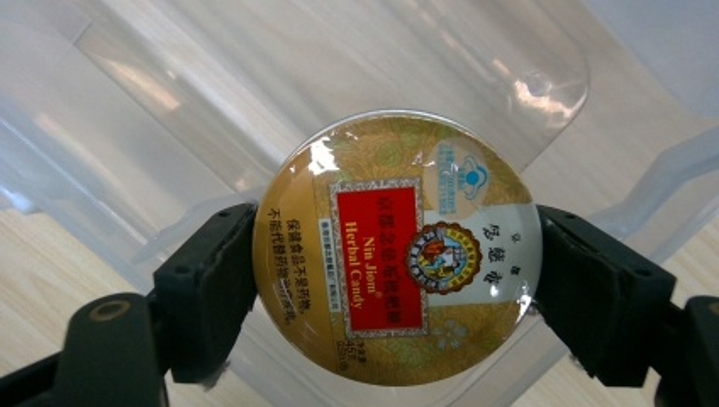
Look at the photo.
From the camera's viewpoint, the closer of pixel (x=367, y=267) and pixel (x=350, y=53) is pixel (x=367, y=267).
Along the camera's viewing axis, pixel (x=506, y=368) is 21 cm out.
The segment joining pixel (x=338, y=34) and pixel (x=367, y=267) has a length of 15 cm.
When pixel (x=691, y=117) and pixel (x=151, y=319) are compared by distance to the camera, the closer is pixel (x=151, y=319).
Of pixel (x=331, y=221) and pixel (x=338, y=34), the one with the larger depth is pixel (x=338, y=34).
